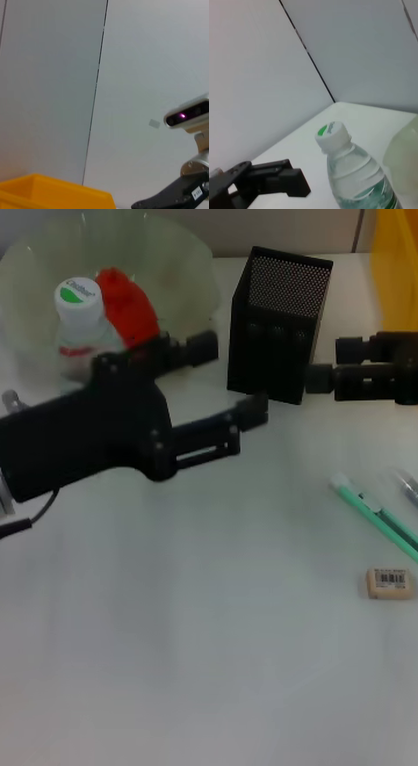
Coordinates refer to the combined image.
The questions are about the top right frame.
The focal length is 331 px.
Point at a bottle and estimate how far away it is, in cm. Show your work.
Pixel: (359, 187)
Opposite edges: (334, 196), (383, 170)
Span in pixels = sqrt((383 - 334)^2 + (196 - 170)^2) = 55 px
Physical span: about 5.8 cm
Distance = focal length * physical span / span in pixels = 331 * 5.8 / 55 = 34.9 cm
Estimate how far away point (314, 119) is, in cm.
89.9
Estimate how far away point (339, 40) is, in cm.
74.9
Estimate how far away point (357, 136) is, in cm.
69.6
